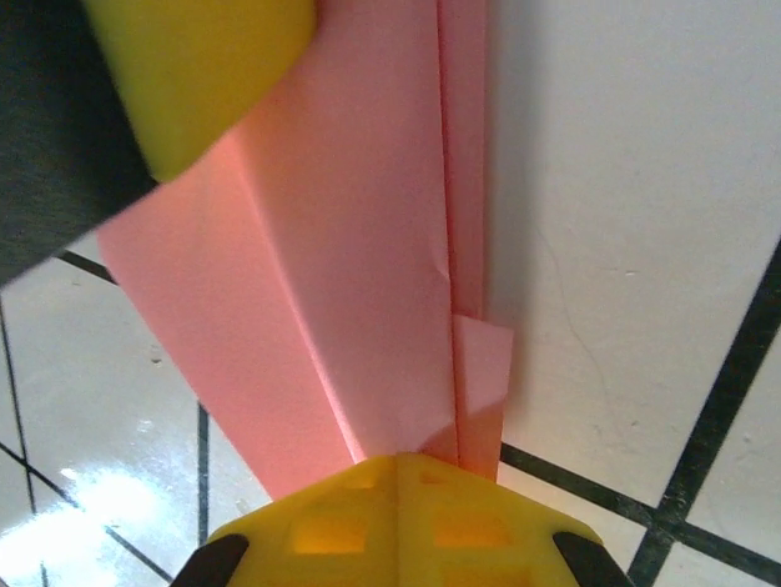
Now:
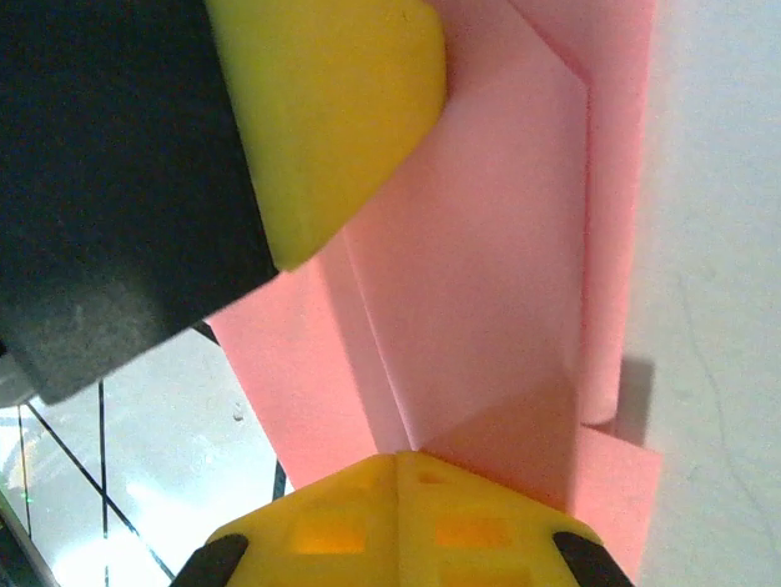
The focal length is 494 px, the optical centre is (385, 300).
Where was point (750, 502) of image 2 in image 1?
[584, 356]
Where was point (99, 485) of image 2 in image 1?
[19, 456]
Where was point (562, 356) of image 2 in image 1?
[435, 256]
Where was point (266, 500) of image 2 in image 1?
[191, 436]
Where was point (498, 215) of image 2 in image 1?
[372, 133]
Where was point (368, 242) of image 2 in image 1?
[260, 171]
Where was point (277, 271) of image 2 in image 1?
[156, 183]
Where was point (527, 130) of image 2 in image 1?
[389, 51]
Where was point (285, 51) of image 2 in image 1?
out of view
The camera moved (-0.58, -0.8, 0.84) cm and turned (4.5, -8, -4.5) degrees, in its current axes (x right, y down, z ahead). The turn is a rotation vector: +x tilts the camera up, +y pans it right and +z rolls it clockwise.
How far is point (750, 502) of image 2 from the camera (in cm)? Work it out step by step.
Match in image 1: (584, 356)
Lens distortion: small
With the camera's turn undone = (584, 356) rotated by (-4.5, 8, 4.5) degrees = (666, 421)
Parallax in x = 666 - 750 = -84 px
Pixels from centre = 666 - 385 = 281 px
Depth = (focal length * move right - pixels from centre * move ahead) / parallax = (494 * (-0.58) - 281 * 0.84) / (-84) = (-286.52 - 236.04) / (-84) = -522.56 / (-84) = 6.2 cm
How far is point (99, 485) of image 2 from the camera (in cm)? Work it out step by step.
Match in image 1: (19, 456)
Lens distortion: small
With the camera's turn undone = (19, 456) rotated by (-4.5, 8, 4.5) degrees = (98, 459)
Parallax in y = 459 - 485 = -26 px
Pixels from centre = 459 - 300 = 159 px
Depth = (focal length * move down - pixels from centre * move ahead) / parallax = (494 * (-0.8) - 159 * 0.84) / (-26) = (-395.2 - 133.56) / (-26) = -528.76 / (-26) = 20.3 cm
